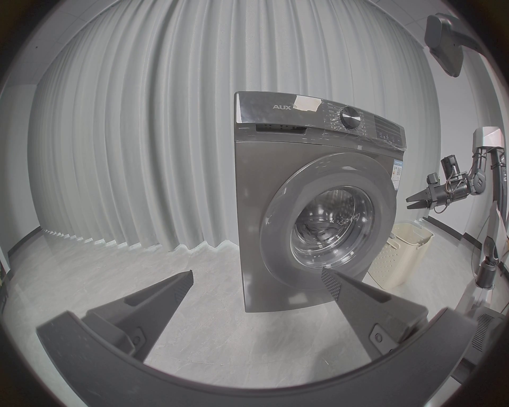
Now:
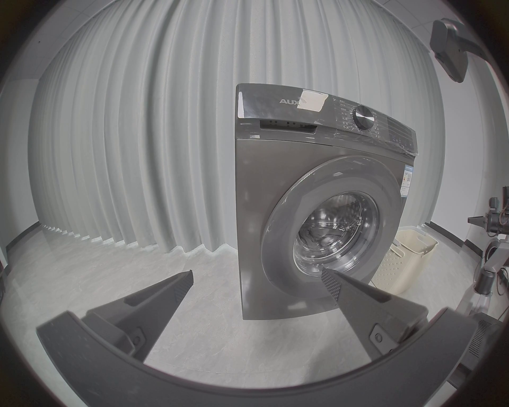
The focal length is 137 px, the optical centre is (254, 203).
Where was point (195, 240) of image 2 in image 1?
[198, 237]
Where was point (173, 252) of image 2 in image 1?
[177, 250]
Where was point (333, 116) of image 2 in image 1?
[322, 118]
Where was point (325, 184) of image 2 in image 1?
[317, 179]
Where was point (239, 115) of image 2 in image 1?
[237, 120]
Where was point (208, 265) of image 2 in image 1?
[210, 262]
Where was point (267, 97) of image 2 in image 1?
[261, 103]
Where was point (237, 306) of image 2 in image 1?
[240, 300]
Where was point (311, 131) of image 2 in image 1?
[302, 132]
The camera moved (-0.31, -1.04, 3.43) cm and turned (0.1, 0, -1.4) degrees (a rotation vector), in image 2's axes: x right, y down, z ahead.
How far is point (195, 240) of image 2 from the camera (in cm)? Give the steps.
Match in image 1: (198, 237)
Lens distortion: small
Corrected for the turn = (198, 237) rotated by (-0.1, 0, 1.4) degrees = (197, 236)
Parallax in y = 236 − 240 = -4 px, too small to triangulate
Depth by eye ≈ 97.3 cm
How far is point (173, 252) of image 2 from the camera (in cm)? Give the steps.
Match in image 1: (177, 250)
Lens distortion: too large to triangulate
Depth by eye ≈ 93.3 cm
